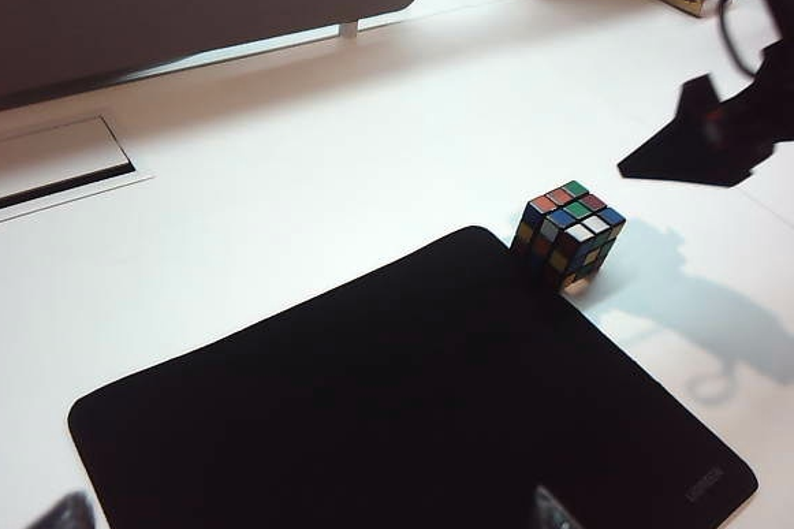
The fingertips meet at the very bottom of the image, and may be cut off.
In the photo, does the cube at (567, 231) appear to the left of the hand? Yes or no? no
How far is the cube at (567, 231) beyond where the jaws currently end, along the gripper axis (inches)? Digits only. 14.7
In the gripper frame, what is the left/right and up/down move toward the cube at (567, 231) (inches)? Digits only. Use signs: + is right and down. 6.3, 5.1
